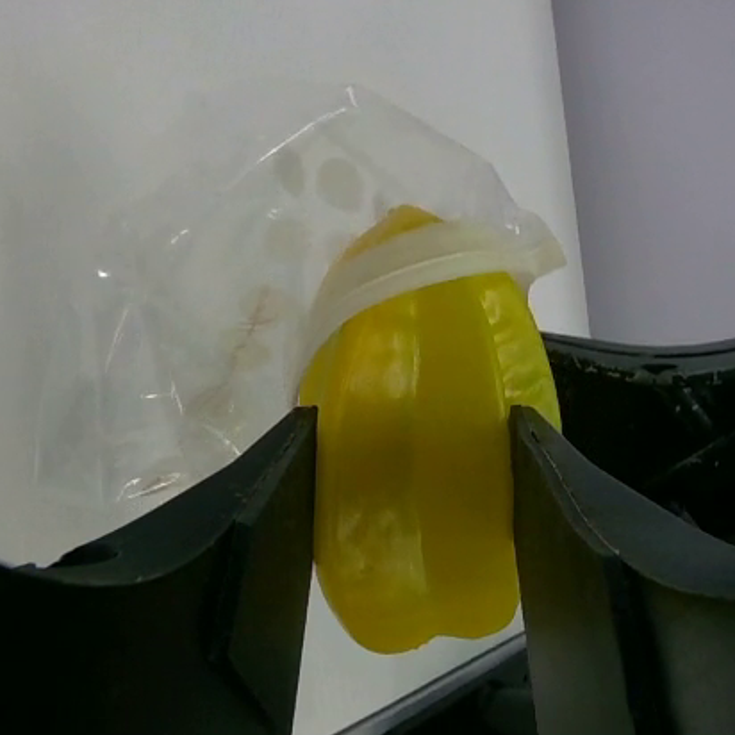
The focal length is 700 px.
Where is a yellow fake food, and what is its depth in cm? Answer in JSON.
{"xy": [418, 382], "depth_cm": 13.1}
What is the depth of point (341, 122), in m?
0.45
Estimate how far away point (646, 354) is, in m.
0.20
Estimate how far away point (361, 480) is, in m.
0.13
